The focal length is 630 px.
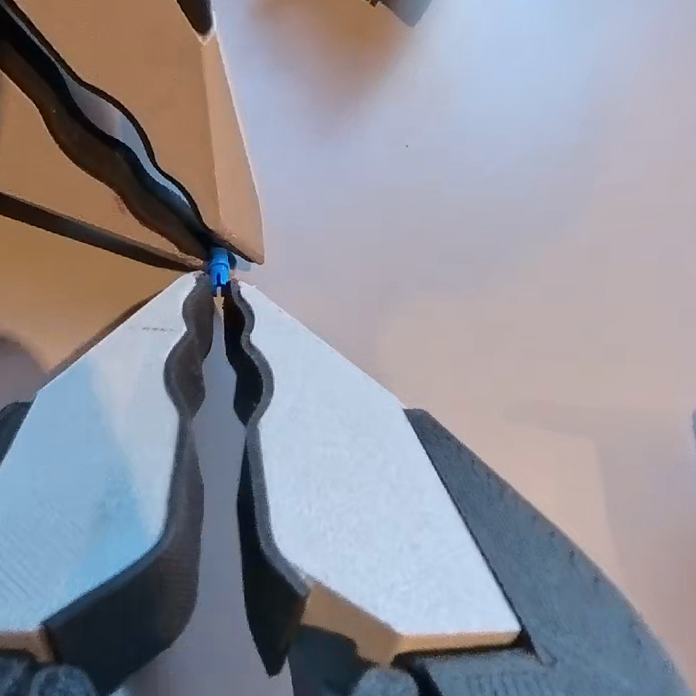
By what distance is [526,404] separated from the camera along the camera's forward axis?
213 millimetres

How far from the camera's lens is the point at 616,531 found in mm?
219

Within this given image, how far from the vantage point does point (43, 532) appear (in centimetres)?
6.9

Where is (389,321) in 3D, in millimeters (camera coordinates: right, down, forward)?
(10, -8, 194)

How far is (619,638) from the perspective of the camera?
0.234ft

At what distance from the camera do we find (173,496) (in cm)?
7.7

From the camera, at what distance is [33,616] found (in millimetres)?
60

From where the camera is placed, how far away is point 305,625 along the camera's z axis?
70 millimetres

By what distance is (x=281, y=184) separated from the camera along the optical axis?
0.609ft

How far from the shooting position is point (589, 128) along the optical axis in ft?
0.849
